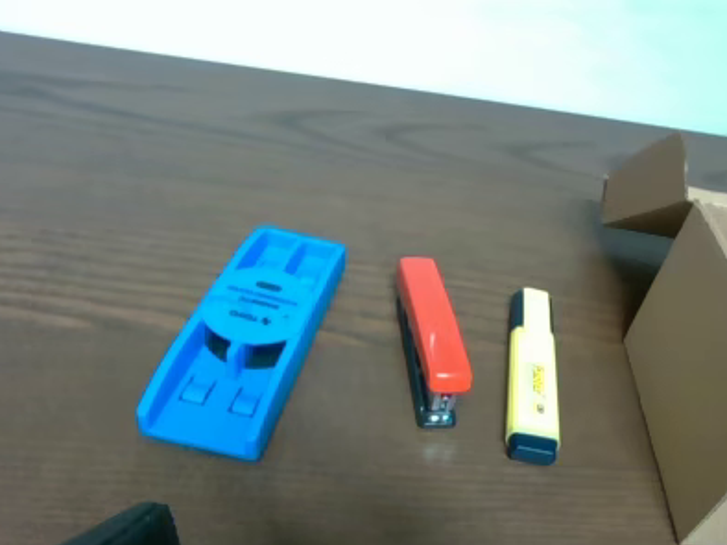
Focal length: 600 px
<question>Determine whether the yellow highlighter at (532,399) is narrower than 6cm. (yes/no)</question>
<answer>yes</answer>
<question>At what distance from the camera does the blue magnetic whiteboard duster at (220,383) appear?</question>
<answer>27.1cm</answer>
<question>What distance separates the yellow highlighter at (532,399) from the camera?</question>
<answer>29.6cm</answer>
